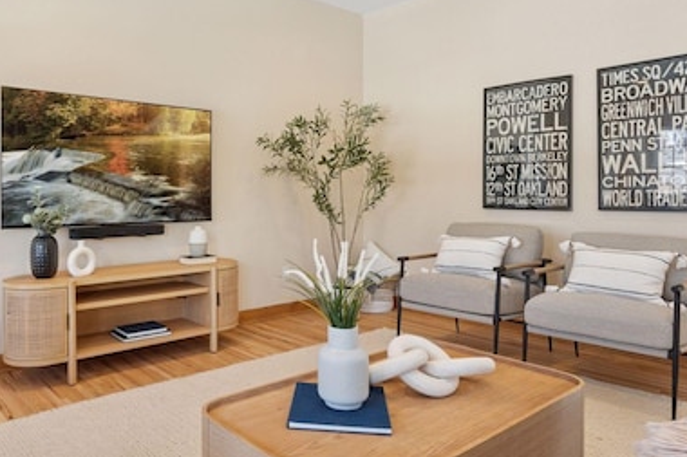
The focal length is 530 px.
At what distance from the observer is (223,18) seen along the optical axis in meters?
4.05

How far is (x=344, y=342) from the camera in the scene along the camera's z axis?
1.73m

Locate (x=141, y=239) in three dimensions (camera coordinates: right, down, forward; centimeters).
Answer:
(-146, 8, 363)

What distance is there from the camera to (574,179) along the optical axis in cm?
414

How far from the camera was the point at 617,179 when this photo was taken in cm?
394

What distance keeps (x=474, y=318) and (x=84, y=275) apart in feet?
7.98

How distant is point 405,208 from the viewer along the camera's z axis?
200 inches

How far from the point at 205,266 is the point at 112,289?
0.64m

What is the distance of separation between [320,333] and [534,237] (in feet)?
5.52

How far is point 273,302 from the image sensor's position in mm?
4606

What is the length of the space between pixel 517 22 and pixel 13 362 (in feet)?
14.0

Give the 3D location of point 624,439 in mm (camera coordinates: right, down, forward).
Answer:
(1171, 893, 2585)

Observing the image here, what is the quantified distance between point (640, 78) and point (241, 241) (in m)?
3.03

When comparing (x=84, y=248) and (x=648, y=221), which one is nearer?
(x=84, y=248)

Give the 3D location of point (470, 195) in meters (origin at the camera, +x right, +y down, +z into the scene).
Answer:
(1.03, -0.29, 4.67)

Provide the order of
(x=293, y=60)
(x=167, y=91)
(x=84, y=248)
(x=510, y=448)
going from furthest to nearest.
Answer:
(x=293, y=60) → (x=167, y=91) → (x=84, y=248) → (x=510, y=448)

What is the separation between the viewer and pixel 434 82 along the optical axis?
4.83m

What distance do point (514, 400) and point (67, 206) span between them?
106 inches

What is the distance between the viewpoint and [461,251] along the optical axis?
3957 millimetres

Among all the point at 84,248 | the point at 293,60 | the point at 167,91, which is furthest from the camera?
the point at 293,60

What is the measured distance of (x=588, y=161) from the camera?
407 cm

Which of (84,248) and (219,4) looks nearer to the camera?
(84,248)
